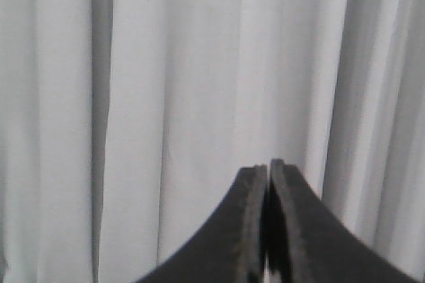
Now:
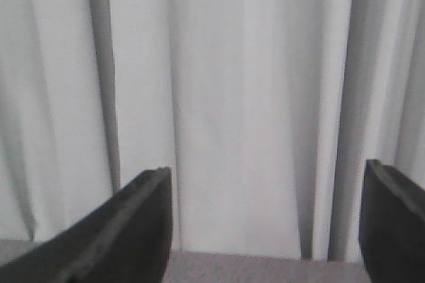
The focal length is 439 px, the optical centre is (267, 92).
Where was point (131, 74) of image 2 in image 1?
[124, 112]
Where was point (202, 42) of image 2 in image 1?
[196, 86]
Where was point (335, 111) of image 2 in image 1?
[322, 160]
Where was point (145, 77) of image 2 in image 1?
[137, 116]
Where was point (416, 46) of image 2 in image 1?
[400, 100]
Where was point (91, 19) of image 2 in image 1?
[90, 58]
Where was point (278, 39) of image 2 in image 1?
[270, 86]
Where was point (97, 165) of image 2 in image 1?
[79, 205]
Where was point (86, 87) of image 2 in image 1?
[77, 124]
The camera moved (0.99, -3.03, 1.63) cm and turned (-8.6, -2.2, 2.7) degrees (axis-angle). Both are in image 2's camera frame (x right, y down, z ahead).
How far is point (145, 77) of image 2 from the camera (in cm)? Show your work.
Match in image 1: (137, 116)
Lens distortion: small
Corrected for the turn = (137, 116) rotated by (8.6, 2.2, -2.7) degrees = (155, 56)
Shift in y = 56 - 77 = -21 px
Pixels from centre = 56 - 92 = -36 px
Depth = (focal length × move down - pixels from centre × move ahead) / shift = (439 × (-3.03) - (-36) × 1.63) / (-21) = (-1330.17 - (-58.68)) / (-21) = -1271.49 / (-21) = 60.5 cm
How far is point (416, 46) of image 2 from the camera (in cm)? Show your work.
Match in image 1: (400, 100)
Lens distortion: small
Corrected for the turn = (400, 100) rotated by (8.6, 2.2, -2.7) degrees = (419, 27)
Shift in y = 27 - 46 = -19 px
Pixels from centre = 27 - 92 = -65 px
Depth = (focal length × move down - pixels from centre × move ahead) / shift = (439 × (-3.03) - (-65) × 1.63) / (-19) = (-1330.17 - (-105.95)) / (-19) = -1224.22 / (-19) = 64.4 cm
